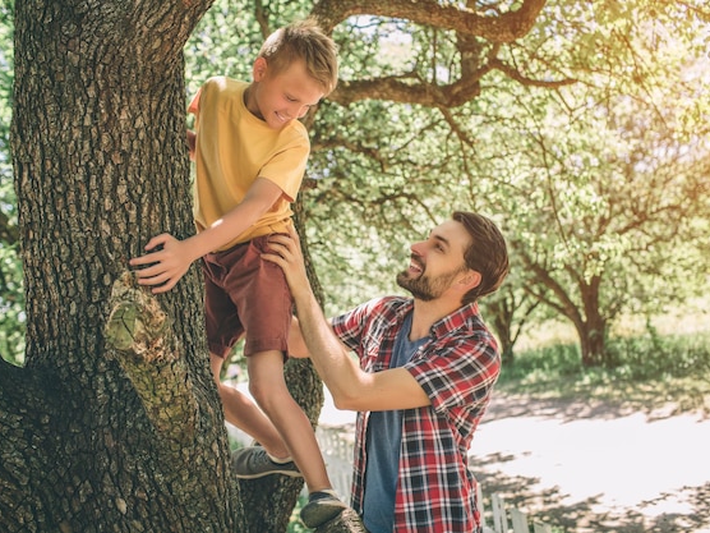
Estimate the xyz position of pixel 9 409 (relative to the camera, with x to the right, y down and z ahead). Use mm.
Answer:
(-994, 412, 2209)

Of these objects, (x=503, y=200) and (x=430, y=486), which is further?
(x=503, y=200)

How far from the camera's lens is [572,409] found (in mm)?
15456

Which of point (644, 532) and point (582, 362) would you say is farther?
point (582, 362)

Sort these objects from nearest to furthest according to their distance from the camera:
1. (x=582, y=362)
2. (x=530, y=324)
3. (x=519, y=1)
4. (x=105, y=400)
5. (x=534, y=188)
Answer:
(x=105, y=400)
(x=519, y=1)
(x=534, y=188)
(x=582, y=362)
(x=530, y=324)

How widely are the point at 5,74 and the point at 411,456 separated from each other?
7.82m

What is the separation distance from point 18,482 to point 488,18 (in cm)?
442

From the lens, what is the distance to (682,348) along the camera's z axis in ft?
60.5

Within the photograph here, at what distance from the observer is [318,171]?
9.09 metres

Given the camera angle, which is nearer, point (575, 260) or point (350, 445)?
point (350, 445)

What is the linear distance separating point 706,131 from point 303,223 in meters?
3.62

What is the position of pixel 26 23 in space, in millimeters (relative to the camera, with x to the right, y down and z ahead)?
(-1020, -752, 2380)

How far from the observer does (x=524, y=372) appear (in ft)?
70.5

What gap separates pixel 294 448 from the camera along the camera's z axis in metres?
2.82

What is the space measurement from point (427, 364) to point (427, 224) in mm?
7813

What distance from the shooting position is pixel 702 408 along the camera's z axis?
13.3m

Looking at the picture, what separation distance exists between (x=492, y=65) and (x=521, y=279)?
11.6 metres

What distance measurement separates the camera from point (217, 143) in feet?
9.82

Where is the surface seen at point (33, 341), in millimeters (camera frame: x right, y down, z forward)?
(-1014, 238, 2423)

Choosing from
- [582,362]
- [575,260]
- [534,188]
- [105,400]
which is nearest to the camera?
[105,400]

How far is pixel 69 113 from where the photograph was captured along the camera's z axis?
232 cm

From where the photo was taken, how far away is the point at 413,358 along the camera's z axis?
2.84 metres

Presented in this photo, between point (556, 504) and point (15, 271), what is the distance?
23.1 feet
